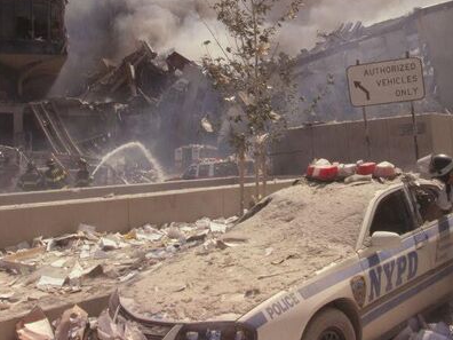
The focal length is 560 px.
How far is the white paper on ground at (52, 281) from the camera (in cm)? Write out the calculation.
Edges: (37, 281), (64, 282)
Physical size ≈ 30.8 cm
Size in the image = √((64 − 37)² + (282 − 281)²) = 27 px
Depth = focal length × physical size ÷ size in the image = 560 × 30.8 ÷ 27 = 638.8 cm
